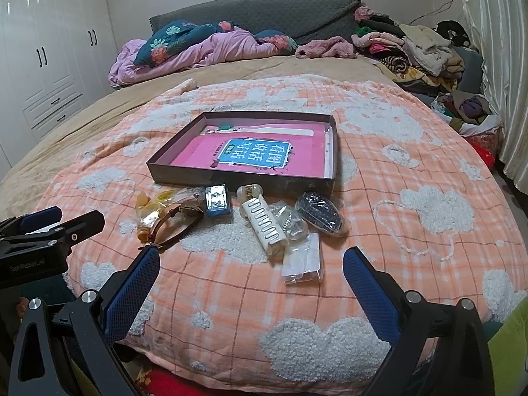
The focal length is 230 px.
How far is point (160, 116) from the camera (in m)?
0.66
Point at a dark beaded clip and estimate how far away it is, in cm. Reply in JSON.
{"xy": [322, 212], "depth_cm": 26.0}
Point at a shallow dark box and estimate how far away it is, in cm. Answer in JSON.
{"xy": [225, 174], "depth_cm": 31.7}
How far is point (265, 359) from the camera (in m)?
0.18
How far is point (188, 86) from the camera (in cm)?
86.2
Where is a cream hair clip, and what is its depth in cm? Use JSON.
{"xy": [262, 223], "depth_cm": 25.2}
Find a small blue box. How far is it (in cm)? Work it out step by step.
Position in the image: (219, 199)
Opposite edges: (206, 203), (229, 199)
Size in the image = sqrt((229 - 206)^2 + (203 - 199)^2) = 23 px
Actual size ≈ 3.2 cm
Depth = focal length * actual size / size in the image = 230 * 3.2 / 23 = 32.0 cm
